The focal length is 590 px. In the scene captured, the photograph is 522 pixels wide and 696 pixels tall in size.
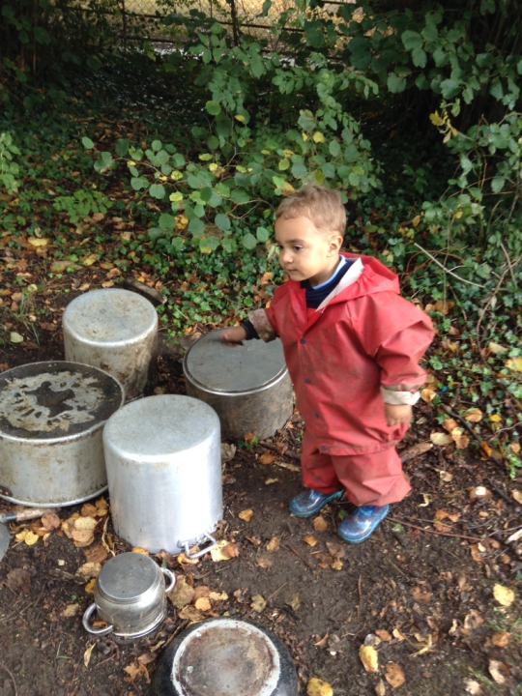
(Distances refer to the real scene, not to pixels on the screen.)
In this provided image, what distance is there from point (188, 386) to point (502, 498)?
1800 mm

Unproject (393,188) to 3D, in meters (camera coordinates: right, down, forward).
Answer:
(1.23, -1.48, 5.50)

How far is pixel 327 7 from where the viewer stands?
858cm

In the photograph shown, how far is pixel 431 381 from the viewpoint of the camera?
12.4 feet

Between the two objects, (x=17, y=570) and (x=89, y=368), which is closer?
(x=17, y=570)

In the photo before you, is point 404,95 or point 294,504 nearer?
point 294,504

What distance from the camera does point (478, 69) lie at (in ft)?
14.5

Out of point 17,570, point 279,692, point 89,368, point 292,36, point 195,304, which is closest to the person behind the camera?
point 279,692

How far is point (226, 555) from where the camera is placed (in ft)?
9.43

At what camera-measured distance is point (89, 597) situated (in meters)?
2.68

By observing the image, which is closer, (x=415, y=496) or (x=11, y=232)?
(x=415, y=496)

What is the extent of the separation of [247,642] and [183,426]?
947 mm

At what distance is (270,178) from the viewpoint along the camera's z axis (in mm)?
4129

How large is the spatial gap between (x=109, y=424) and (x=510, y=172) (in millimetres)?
3147

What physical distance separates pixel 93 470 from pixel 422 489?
5.74 ft

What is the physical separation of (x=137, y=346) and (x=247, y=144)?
261 cm

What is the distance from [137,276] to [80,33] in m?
5.73

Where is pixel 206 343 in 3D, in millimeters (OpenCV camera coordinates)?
(-328, -26, 3570)

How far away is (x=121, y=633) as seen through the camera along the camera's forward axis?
98.1 inches

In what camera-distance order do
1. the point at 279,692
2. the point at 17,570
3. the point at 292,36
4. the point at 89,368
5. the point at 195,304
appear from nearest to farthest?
the point at 279,692 < the point at 17,570 < the point at 89,368 < the point at 195,304 < the point at 292,36

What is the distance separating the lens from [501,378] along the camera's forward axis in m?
3.66

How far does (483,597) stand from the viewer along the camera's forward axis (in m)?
2.65

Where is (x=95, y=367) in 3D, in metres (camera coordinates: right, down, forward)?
(-0.92, 0.11, 3.30)
